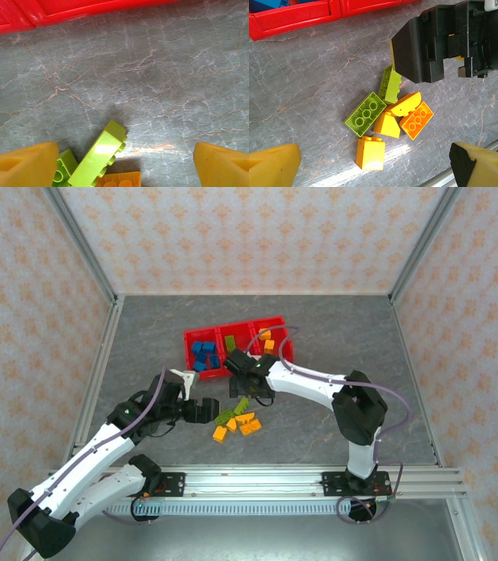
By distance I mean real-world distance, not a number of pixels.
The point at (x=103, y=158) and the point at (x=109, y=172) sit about 5cm from each other.
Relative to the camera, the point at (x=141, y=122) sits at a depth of 16cm.
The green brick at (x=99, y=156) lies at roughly 13cm from the camera.
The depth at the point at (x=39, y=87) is 16cm.
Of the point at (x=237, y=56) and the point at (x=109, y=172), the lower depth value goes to the point at (x=237, y=56).
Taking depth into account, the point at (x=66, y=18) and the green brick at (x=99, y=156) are 12cm apart.
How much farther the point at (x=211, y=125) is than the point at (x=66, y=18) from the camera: 3cm.
